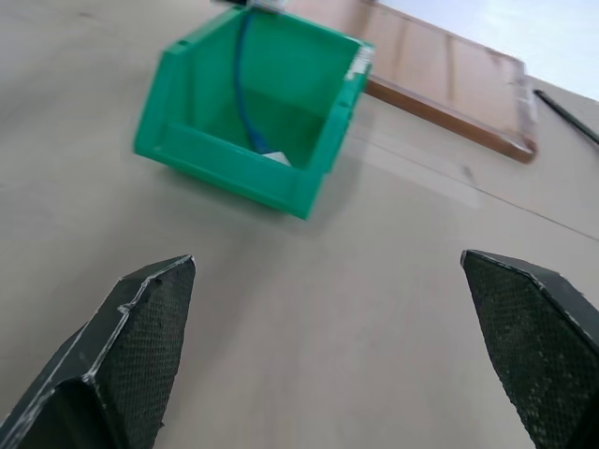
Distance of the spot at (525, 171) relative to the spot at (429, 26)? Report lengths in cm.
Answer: 34.6 cm
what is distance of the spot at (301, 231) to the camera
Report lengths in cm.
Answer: 25.1 cm
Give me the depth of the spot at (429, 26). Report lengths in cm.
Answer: 59.8 cm
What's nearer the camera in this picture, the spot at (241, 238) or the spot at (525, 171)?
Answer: the spot at (241, 238)
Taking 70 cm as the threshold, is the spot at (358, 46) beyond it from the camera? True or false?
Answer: false
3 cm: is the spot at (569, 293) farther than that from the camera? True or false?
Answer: true
